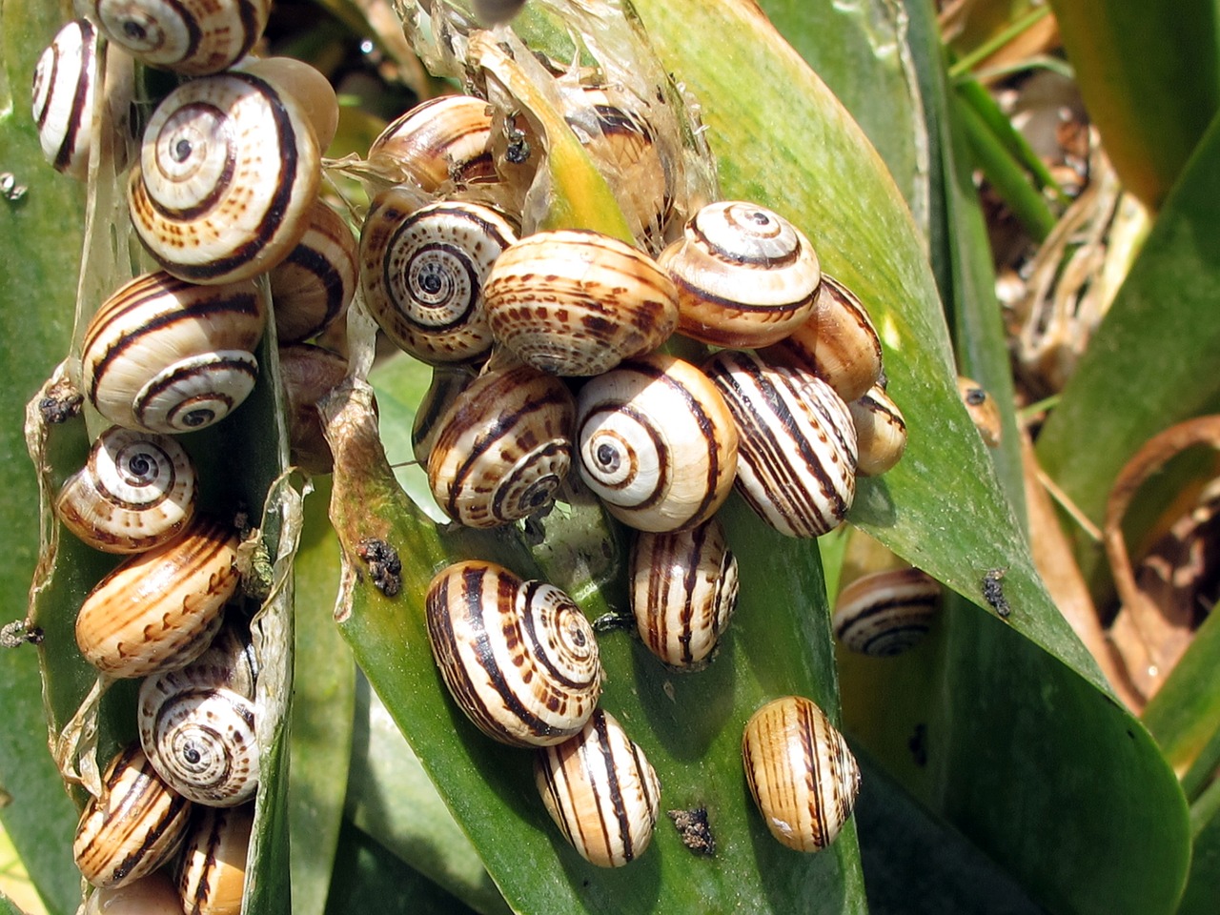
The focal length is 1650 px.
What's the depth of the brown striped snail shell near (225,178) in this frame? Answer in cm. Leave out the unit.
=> 13.5
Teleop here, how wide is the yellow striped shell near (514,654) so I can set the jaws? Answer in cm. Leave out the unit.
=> 1.8
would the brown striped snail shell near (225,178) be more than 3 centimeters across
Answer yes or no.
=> No.
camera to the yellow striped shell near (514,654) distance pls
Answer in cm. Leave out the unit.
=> 14.4
